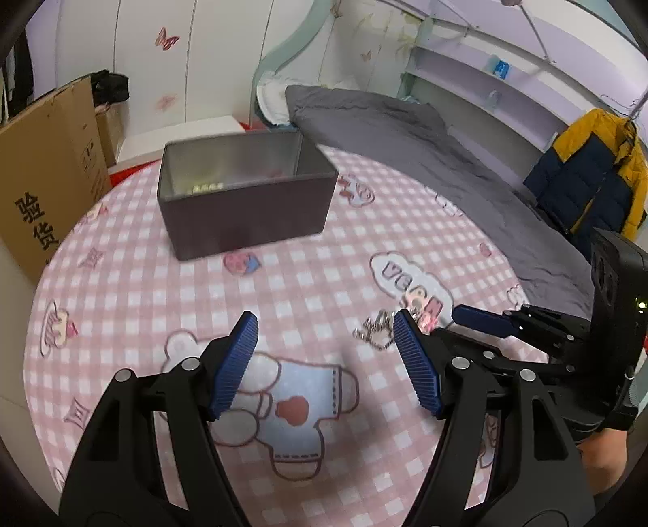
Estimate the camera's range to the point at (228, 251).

0.204 m

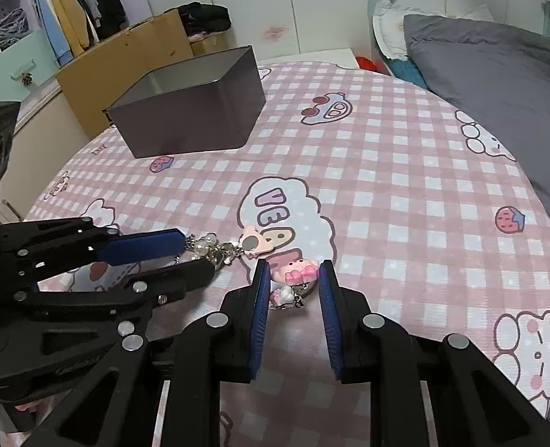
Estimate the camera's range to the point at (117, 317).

0.097 m

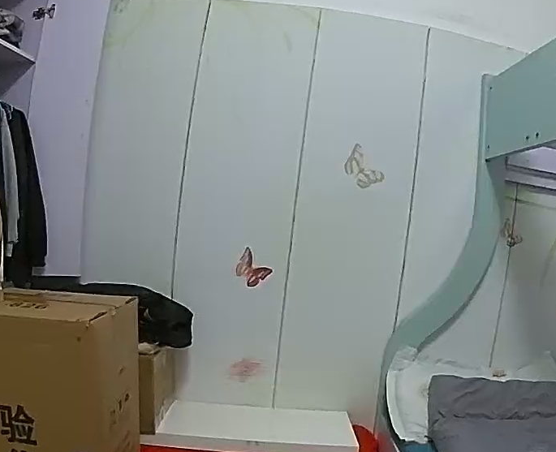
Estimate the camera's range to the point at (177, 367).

1.725 m

